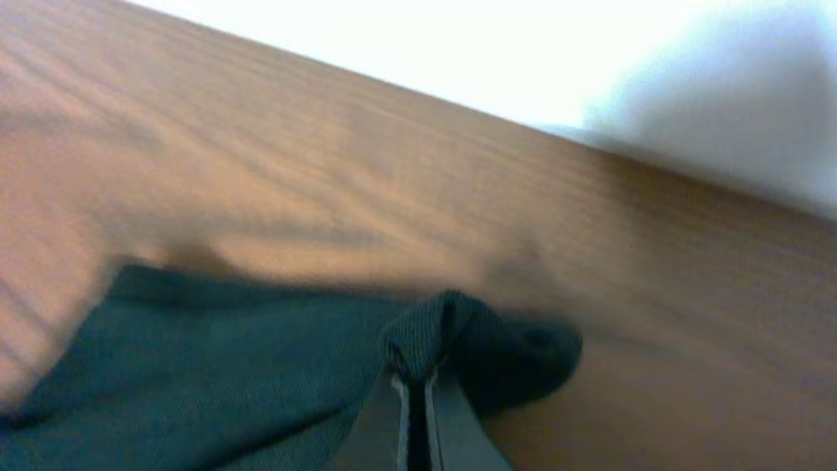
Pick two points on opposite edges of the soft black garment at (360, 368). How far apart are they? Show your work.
True size ~ 16.7 cm
Edges: (55, 368), (573, 368)
Apparent size = 573 - 55 = 518 px
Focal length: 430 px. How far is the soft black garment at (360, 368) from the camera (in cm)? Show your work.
Distance from the camera = focal length * true size / apparent size = 430 * 16.7 / 518 = 13.9 cm
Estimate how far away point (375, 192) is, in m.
0.16
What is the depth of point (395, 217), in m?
0.15
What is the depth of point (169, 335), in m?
0.14
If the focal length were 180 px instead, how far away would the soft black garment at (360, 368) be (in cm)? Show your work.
Distance from the camera = focal length * true size / apparent size = 180 * 16.7 / 518 = 5.8 cm
